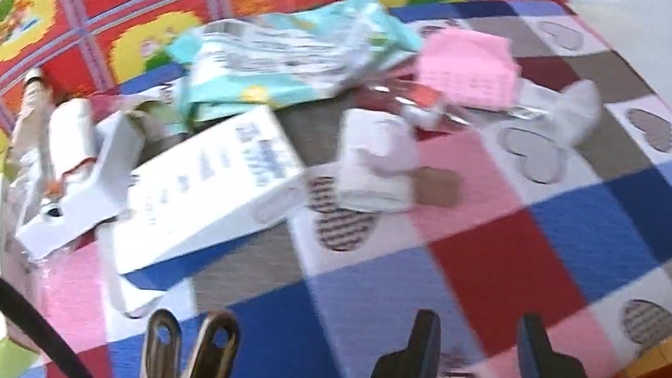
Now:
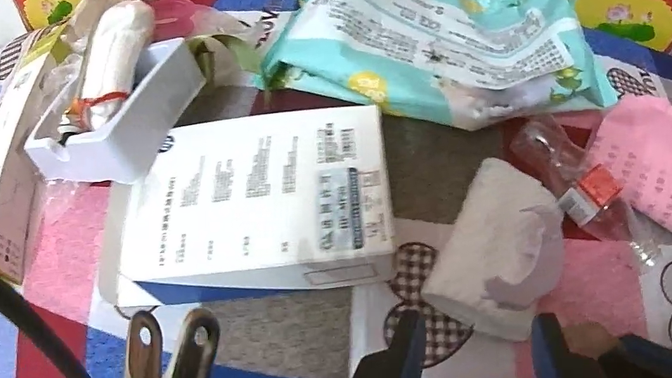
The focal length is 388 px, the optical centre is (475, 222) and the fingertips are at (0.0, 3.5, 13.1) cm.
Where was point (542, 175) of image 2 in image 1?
[388, 108]
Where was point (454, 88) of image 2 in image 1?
[309, 76]
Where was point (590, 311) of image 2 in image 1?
[455, 178]
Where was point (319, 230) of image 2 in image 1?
[254, 178]
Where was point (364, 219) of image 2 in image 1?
[280, 162]
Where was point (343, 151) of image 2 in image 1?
[254, 134]
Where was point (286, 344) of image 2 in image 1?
[256, 273]
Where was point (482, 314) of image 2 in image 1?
[374, 194]
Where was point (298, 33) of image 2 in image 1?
[197, 81]
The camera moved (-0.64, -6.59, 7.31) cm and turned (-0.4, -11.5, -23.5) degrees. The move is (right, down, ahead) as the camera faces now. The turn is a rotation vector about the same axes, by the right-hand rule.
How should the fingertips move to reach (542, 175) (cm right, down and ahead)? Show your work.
Same point in image 1: (388, 108)
Lens distortion: too large to triangulate
Estimated depth ≈ 18.9 cm
Right of the camera = (x - centre x) × depth / focal length = (542 - 475) × 18.9 / 388 = 3.3 cm
Down from the camera = (y - centre y) × depth / focal length = (175 - 222) × 18.9 / 388 = -2.3 cm
From the fingertips = (right, down, depth) - fingertips = (3.3, -2.3, 18.9) - (0.0, 3.5, 13.1) = (3.3, -5.8, 5.8) cm
Between the fingers? no
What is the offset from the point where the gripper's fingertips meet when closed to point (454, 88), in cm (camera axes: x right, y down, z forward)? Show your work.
Same point in image 1: (309, 76)
Lens distortion: too large to triangulate
Estimated depth ≈ 17.8 cm
Right of the camera ≈ -1.0 cm
Down from the camera ≈ -6.4 cm
From the fingertips = (right, down, depth) - fingertips = (-1.0, -6.4, 17.8) - (0.0, 3.5, 13.1) = (-1.0, -9.9, 4.7) cm
Between the fingers? no
